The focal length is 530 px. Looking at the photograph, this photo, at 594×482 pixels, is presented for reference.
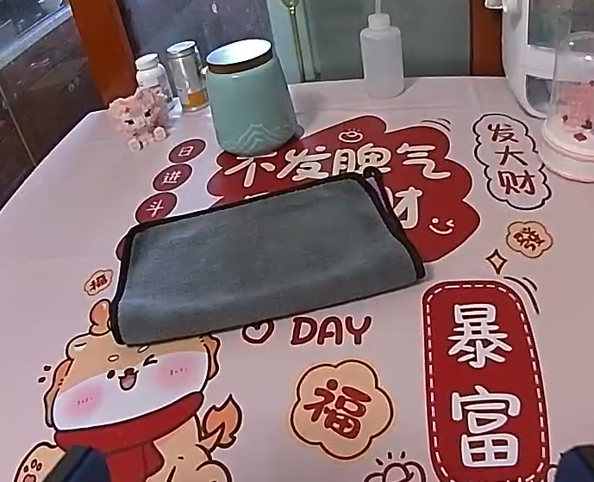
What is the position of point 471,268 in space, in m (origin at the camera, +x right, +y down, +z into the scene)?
(0.168, 0.025, 0.492)

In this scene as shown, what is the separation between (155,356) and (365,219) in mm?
255

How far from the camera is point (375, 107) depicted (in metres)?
0.77

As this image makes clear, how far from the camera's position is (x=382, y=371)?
421mm

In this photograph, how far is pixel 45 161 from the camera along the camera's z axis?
33.40 inches

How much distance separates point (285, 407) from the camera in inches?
16.14

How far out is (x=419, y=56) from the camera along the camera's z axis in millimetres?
863

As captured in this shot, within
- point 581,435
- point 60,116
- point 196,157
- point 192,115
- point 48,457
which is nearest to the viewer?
point 581,435

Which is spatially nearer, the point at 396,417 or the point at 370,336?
the point at 396,417

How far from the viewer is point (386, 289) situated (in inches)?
18.92

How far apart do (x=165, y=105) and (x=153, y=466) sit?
60.1 centimetres

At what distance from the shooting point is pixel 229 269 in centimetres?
53.0

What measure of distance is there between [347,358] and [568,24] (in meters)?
0.53

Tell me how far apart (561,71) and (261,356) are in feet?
1.50

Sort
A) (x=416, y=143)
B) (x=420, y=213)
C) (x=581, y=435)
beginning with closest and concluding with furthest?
(x=581, y=435), (x=420, y=213), (x=416, y=143)

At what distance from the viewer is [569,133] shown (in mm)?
559

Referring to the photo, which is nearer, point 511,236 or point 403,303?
point 403,303

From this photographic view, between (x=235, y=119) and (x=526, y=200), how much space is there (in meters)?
0.37

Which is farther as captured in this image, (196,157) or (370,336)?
(196,157)

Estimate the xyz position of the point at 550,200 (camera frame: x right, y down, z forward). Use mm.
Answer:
(284, -50, 548)

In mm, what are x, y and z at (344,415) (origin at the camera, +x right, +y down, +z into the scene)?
(36, 136, 396)

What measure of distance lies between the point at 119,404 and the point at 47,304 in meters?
0.19

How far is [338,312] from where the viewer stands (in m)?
0.48
